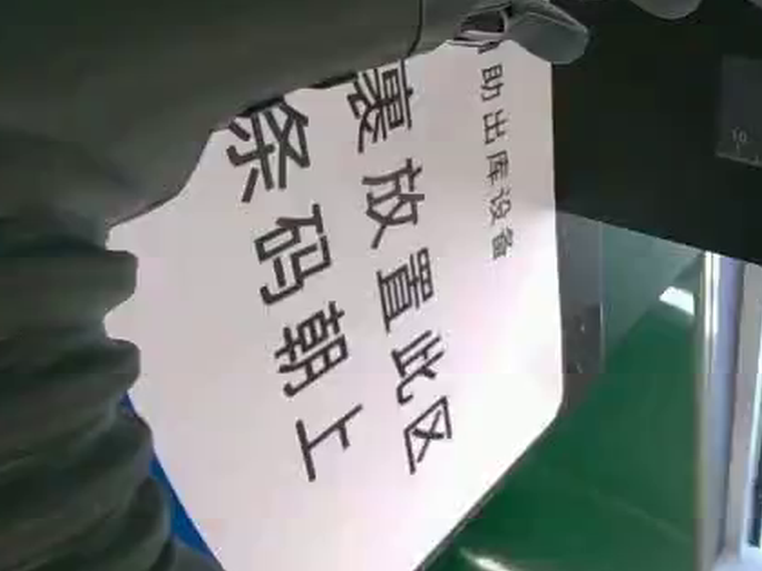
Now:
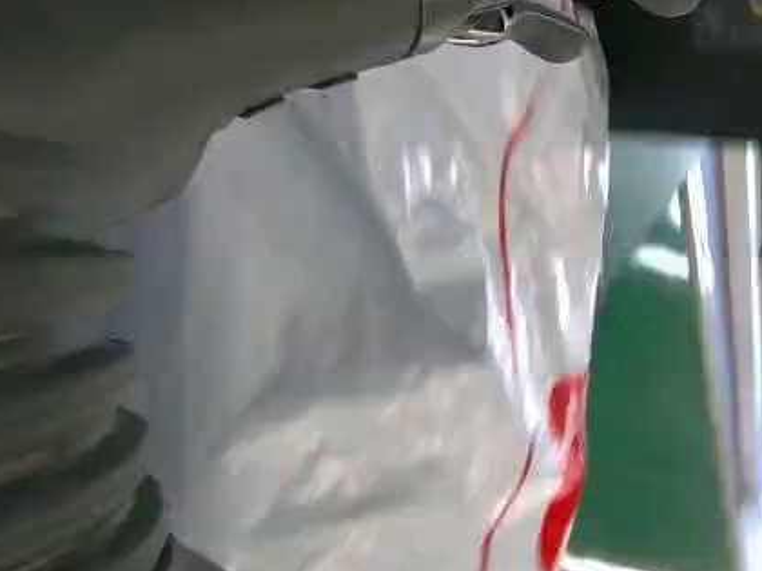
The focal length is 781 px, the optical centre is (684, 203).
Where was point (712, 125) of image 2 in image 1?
[724, 235]
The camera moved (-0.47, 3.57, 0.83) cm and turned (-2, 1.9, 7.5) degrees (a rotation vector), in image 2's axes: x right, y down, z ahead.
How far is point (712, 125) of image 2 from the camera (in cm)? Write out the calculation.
Same point in image 1: (724, 235)
Lens distortion: small
Without the rotation = (724, 235) rotated by (2, -1.9, -7.5) degrees = (700, 204)
Disparity in y = 204 - 125 = 79 px
Pixels from centre = 204 - 203 = 1 px
Depth = (focal length * move down - pixels from centre * move ahead) / disparity = (781 * 3.57 - 1 * 0.83) / 79 = (2788.17 - 0.83) / 79 = 2787.34 / 79 = 35.3 cm
